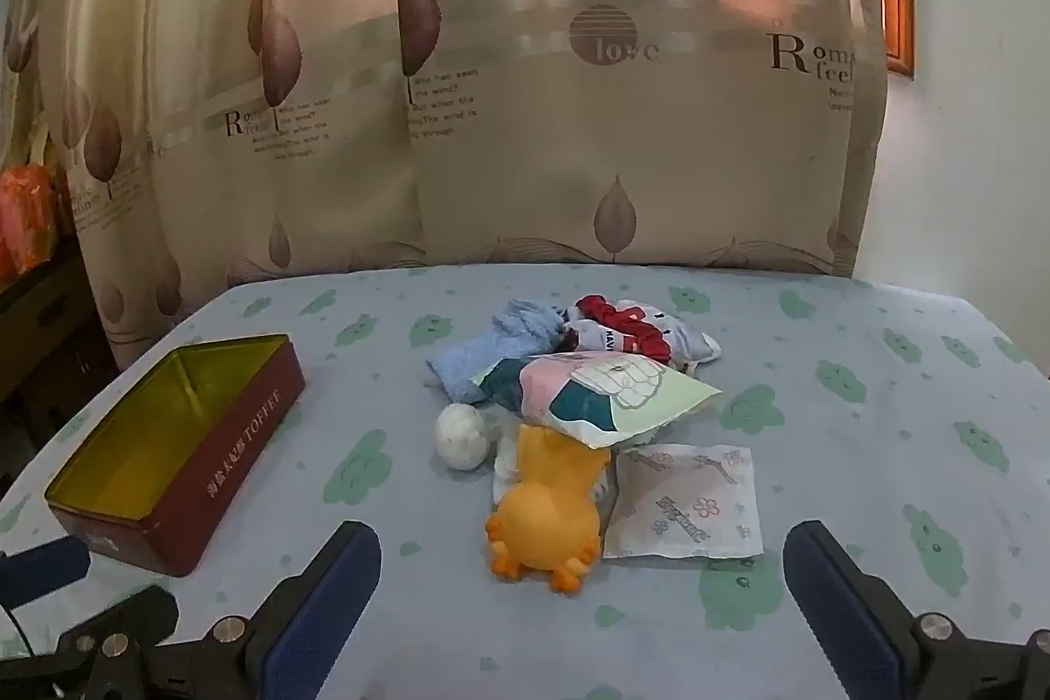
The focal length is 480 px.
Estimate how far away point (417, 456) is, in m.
0.314
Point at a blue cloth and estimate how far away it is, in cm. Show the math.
Location: (526, 330)
Endpoints: (444, 387), (555, 310)
Span in the image = √((555 − 444)² + (387 − 310)²) = 135 px
Actual span ≈ 10.6 cm
Depth = focal length × actual span / span in the image = 480 × 10.6 / 135 = 37.7 cm
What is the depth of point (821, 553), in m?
0.085
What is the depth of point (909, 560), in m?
0.219
